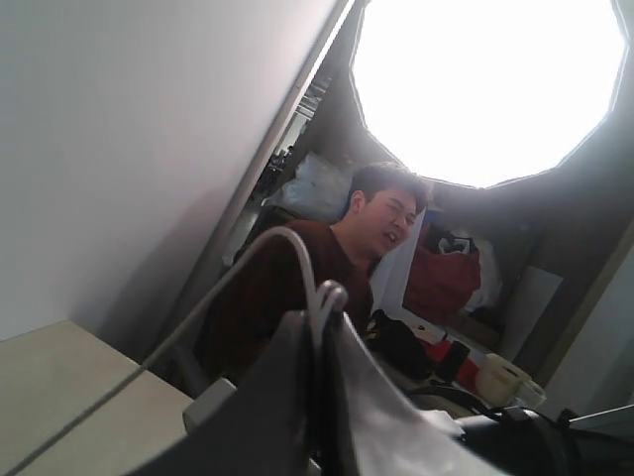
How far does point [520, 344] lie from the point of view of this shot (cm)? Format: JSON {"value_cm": 358}
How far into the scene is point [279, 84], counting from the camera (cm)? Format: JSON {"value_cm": 121}
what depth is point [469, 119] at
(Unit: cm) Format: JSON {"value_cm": 178}
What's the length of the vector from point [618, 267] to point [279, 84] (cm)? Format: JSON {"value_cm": 318}
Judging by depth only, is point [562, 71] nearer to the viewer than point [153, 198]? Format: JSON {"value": false}
